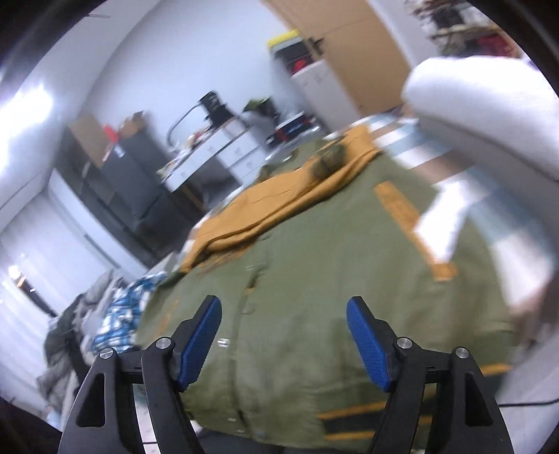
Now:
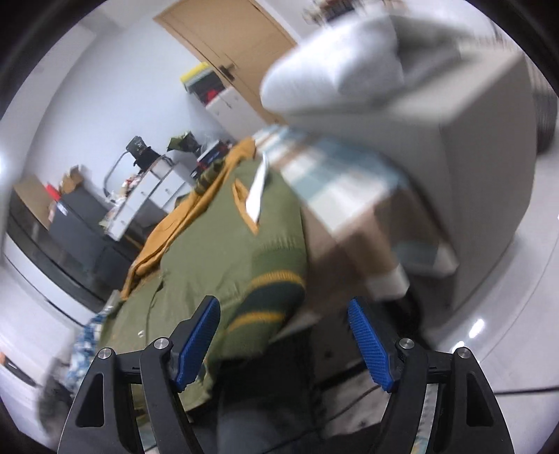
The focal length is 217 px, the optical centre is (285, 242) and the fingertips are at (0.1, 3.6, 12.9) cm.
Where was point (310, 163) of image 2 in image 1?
[472, 196]
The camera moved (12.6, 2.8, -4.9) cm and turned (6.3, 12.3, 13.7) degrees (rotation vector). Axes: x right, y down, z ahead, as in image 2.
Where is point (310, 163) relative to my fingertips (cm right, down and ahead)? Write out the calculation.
Same point in image 1: (472, 196)
Lens distortion: too large to triangulate
Estimated depth ≈ 27.7 cm
Right of the camera ≈ 3.3 cm
Down from the camera ≈ -10.7 cm
From the fingertips = (right, down, depth) - fingertips = (3.3, -10.7, 27.7) - (0.1, 3.6, 12.9) = (3.2, -14.3, 14.8) cm
Would closing now pinch that exact spot? no
